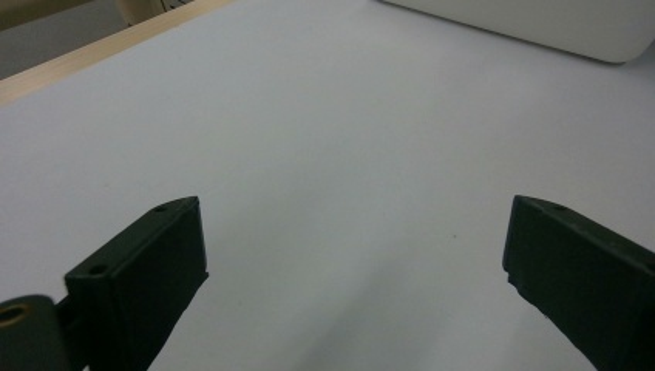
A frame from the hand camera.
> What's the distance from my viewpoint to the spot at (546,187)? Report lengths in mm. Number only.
208
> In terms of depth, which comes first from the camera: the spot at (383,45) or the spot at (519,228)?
spot at (519,228)
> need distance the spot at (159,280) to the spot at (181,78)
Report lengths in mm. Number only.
275
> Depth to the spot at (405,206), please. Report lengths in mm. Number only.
204
